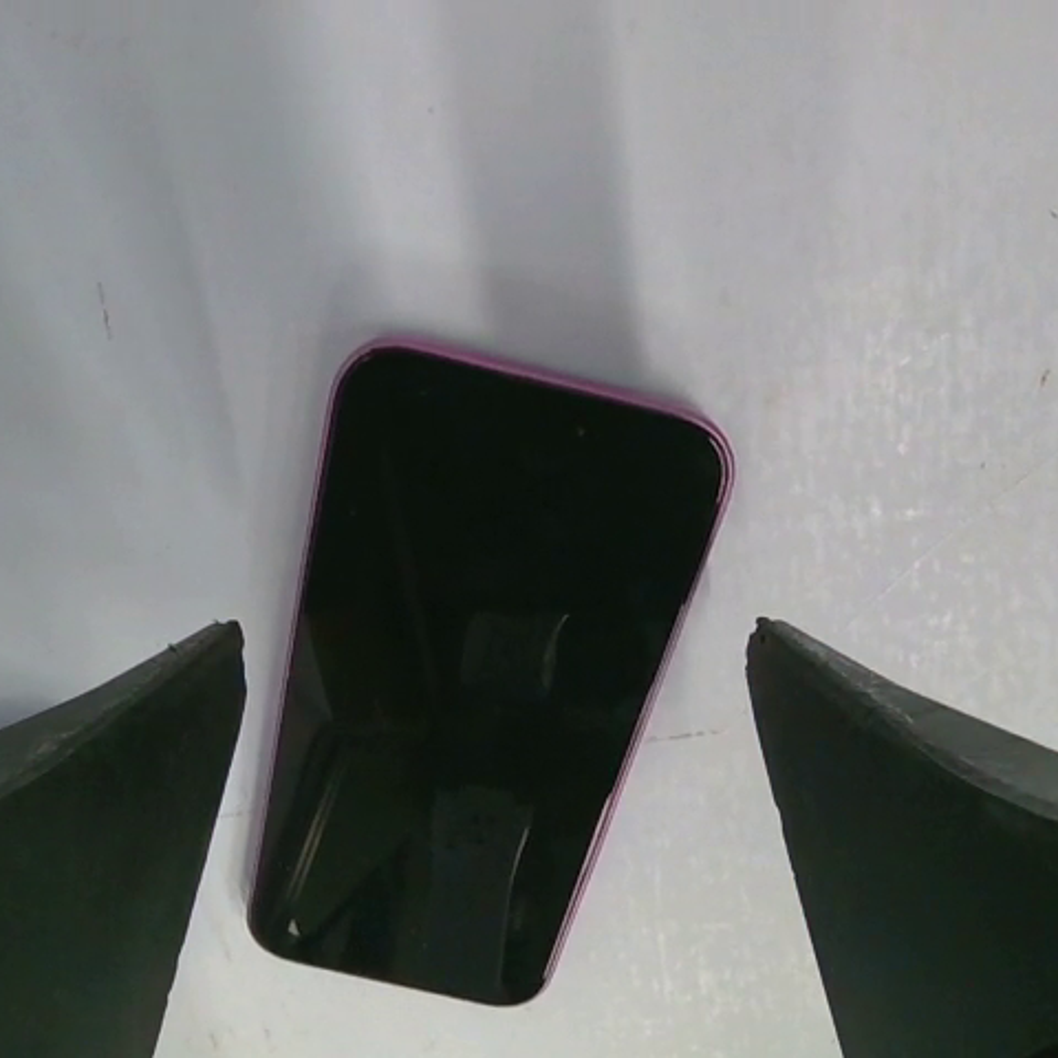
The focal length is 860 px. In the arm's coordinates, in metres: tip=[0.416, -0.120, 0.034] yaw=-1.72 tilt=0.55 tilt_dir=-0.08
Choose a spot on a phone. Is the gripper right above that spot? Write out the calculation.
Phone: at (514, 519)
Going straight down, the gripper lands at: (496, 601)
Gap right in the picture ≈ 0.004 m
Gap up in the picture ≈ 0.017 m
Picture right, in the arm's axes = (cos(yaw), sin(yaw)) = (cos(-1.72), sin(-1.72)) = (-0.149, -0.989)
Picture up, in the arm's axes = (-sin(yaw), cos(yaw)) = (0.989, -0.149)
Move = gap right * picture right + gap up * picture up = 0.004 * (-0.149, -0.989) + 0.017 * (0.989, -0.149) = (0.016, -0.006) m
New position = tip + move = (0.416, -0.120) + (0.016, -0.006) = (0.432, -0.126) m
Distance to move = sqrt(0.016^2 + (-0.006)^2) = 0.017 m
Lined up (within 0.02 m)? 0.017 < 0.02, so yes
